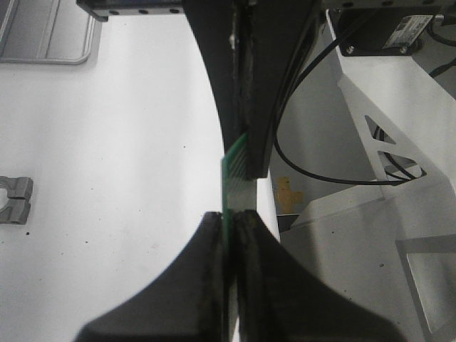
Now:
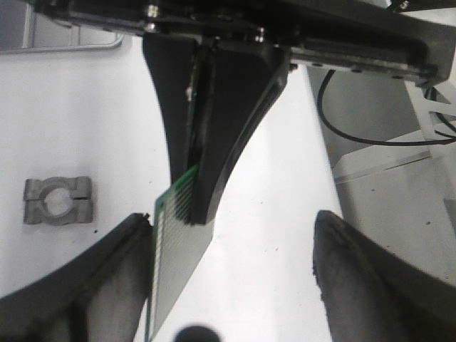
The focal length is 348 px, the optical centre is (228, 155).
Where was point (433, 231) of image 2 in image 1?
[386, 273]
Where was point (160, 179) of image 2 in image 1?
[103, 185]
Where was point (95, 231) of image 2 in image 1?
[27, 233]
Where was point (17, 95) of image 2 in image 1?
out of view
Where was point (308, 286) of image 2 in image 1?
hidden
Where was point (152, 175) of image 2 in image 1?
[96, 182]
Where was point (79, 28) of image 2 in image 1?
[46, 44]
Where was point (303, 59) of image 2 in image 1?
moved
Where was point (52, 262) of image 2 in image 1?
out of view
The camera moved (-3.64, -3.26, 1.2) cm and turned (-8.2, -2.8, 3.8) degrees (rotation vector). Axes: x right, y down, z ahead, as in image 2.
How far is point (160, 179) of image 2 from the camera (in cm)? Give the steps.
Match in image 1: (103, 185)
Lens distortion: small
Corrected for the turn = (103, 185) rotated by (8.2, 2.8, -3.8) degrees = (123, 143)
Shift in x = 123 - 160 = -37 px
Pixels from centre = 123 - 228 = -105 px
Depth = (focal length * move right - pixels from centre * move ahead) / shift = (348 * (-3.64) - (-105) * 1.2) / (-37) = (-1266.72 - (-126)) / (-37) = -1140.72 / (-37) = 30.8 cm
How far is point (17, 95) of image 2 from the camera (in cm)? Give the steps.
Match in image 1: out of view, so can't triangulate
Depth ~ 33.6 cm
